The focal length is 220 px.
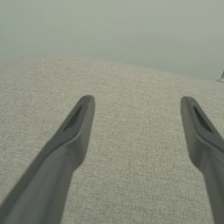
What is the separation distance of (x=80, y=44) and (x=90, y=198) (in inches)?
24.62

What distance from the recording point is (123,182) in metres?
0.21

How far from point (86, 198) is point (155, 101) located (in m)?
0.17

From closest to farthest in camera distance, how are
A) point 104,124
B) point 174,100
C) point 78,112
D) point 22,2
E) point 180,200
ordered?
point 78,112
point 180,200
point 104,124
point 174,100
point 22,2

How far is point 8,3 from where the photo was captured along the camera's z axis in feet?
2.32

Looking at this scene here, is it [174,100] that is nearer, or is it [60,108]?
[60,108]

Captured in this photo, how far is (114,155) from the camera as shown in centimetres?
23.3

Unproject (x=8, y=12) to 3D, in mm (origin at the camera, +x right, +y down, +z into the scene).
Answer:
(-349, -336, 725)

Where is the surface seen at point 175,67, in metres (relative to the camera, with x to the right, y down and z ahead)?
(0.214, -0.151, 0.704)

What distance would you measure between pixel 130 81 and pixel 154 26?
0.37 meters

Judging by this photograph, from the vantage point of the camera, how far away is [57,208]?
71mm

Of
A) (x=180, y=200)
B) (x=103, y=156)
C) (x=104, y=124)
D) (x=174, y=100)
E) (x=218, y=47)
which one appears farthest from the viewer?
(x=218, y=47)

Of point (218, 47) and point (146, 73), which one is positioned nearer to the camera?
point (146, 73)

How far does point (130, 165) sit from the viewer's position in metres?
0.22

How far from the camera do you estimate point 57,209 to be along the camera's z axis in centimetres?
7.1

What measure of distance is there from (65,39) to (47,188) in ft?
2.40

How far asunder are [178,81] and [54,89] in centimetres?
21.1

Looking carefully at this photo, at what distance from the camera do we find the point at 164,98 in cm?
32.0

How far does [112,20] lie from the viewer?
0.66 metres

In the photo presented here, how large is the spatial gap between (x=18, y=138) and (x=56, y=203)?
19.6cm

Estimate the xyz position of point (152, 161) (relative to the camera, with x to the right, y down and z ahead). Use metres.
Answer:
(0.043, 0.051, 0.227)

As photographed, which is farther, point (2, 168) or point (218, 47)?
point (218, 47)

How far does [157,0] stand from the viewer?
0.59 meters
